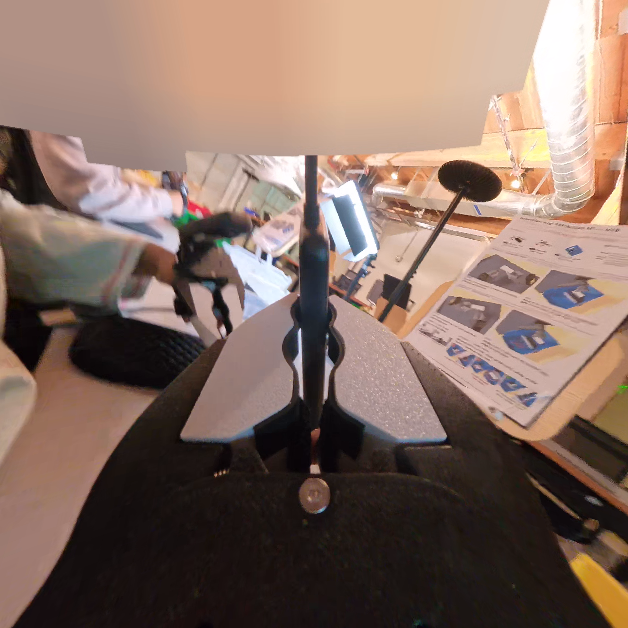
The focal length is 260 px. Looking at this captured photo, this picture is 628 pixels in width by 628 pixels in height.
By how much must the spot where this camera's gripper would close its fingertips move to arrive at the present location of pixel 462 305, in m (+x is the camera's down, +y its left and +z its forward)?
(-0.011, -0.343, 0.463)

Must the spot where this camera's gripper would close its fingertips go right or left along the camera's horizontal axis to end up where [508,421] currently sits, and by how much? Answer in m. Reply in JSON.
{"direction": "right", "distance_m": 0.334}

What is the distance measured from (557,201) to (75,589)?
3622 mm

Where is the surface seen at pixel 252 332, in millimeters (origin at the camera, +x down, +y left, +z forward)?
(7, 23, 99)

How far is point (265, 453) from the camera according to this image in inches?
2.79

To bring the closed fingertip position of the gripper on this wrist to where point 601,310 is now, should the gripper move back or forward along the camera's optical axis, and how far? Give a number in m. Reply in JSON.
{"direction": "forward", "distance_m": 0.314}

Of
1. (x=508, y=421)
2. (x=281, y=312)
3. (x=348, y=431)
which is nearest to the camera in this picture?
(x=348, y=431)

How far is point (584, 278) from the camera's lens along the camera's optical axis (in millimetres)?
499

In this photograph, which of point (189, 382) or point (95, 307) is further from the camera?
point (95, 307)

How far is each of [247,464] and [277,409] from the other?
0.61 inches

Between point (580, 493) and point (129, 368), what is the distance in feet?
6.070

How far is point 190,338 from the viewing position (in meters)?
0.399

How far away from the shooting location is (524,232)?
619mm

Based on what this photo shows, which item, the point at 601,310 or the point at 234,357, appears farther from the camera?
the point at 601,310

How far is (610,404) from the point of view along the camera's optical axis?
4.305 meters

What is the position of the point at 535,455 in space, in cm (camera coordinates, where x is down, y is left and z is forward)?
(77.5, -121.8, 144.6)

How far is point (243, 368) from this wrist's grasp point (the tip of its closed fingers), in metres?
0.070

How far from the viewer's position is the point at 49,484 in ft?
0.560

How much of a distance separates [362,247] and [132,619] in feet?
3.372

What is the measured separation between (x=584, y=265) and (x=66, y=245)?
0.855 meters

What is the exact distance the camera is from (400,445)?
0.063m

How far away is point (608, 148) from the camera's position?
237.6cm

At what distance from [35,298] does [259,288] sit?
20.32 inches

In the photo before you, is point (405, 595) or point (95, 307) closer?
point (405, 595)

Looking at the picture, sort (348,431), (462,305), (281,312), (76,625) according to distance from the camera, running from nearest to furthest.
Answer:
(76,625) < (348,431) < (281,312) < (462,305)

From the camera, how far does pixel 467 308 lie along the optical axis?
1.959ft

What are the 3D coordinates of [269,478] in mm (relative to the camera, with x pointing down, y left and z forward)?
(33, 9, 52)
